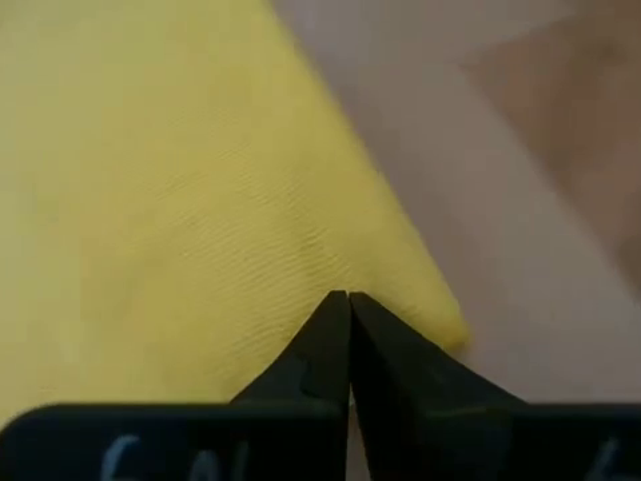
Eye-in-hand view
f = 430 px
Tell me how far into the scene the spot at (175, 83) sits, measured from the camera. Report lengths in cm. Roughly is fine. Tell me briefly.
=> The depth of the spot at (175, 83) is 16cm.
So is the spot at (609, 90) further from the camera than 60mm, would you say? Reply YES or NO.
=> YES
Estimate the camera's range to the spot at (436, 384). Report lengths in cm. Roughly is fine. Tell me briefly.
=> In this image, the depth of the spot at (436, 384) is roughly 6cm.
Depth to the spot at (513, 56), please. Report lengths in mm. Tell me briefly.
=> The camera is separated from the spot at (513, 56) by 146mm.
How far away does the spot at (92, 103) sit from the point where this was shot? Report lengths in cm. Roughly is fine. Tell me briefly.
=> Seen from the camera, the spot at (92, 103) lies at a depth of 16cm.
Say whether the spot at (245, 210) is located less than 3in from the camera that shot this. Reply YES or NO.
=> NO
